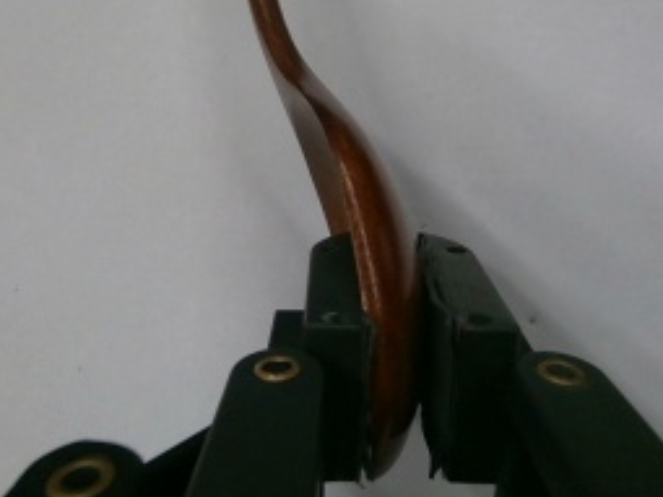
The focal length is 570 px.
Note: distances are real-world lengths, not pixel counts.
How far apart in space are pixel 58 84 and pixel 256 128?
0.066 meters

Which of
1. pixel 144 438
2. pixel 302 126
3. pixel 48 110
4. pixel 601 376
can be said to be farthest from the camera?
pixel 48 110

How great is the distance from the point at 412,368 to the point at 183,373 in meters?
0.067

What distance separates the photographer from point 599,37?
0.482 feet

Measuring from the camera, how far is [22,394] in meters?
0.132

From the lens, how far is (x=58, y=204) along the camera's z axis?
151mm

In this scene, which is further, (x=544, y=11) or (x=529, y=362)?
(x=544, y=11)

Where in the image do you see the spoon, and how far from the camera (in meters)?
(352,186), 0.086 meters

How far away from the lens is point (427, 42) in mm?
154

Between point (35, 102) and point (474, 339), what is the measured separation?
6.03 inches

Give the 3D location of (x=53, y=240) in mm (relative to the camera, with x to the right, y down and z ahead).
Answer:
(-73, -2, 147)

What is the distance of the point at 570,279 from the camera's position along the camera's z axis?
4.87 inches

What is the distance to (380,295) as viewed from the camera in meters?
0.079

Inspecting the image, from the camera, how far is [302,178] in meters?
0.144

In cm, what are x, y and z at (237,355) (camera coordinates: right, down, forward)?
(-2.1, 2.4, 12.8)

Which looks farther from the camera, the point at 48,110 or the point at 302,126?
the point at 48,110

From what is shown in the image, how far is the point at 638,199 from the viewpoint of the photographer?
0.421ft

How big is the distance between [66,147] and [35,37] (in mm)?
47
